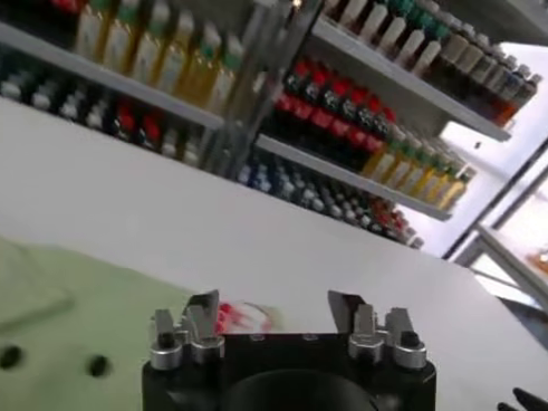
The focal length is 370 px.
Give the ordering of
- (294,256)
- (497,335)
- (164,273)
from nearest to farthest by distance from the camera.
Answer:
(164,273) < (294,256) < (497,335)

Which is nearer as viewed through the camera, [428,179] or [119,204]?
[119,204]

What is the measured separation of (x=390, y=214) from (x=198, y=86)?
3.031ft

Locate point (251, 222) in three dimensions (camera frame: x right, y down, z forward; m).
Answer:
(-0.033, 0.025, 0.533)

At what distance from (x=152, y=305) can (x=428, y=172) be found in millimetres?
1253

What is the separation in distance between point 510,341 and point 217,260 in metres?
0.574

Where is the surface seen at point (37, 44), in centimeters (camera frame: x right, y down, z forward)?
(-57.6, -39.2, 86.4)

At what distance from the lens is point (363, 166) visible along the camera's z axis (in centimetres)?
132.2

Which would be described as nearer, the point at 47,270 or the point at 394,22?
the point at 47,270

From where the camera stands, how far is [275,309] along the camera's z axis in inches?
16.03

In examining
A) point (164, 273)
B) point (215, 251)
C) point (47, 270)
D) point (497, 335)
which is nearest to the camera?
point (47, 270)

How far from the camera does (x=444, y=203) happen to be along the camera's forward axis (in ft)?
4.775

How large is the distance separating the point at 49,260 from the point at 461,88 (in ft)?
4.409

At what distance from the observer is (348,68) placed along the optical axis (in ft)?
4.664

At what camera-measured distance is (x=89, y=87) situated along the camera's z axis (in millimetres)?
1132

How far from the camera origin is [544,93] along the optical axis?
179.0 cm

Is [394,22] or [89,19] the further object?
[394,22]

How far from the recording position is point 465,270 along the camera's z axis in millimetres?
836

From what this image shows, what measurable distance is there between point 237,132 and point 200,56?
22.9 centimetres

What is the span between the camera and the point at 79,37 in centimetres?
90.0

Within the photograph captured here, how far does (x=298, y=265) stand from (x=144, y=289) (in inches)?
9.04

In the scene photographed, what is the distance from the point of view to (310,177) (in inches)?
58.87

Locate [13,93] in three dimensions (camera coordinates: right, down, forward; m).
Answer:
(-0.681, -0.293, 0.923)
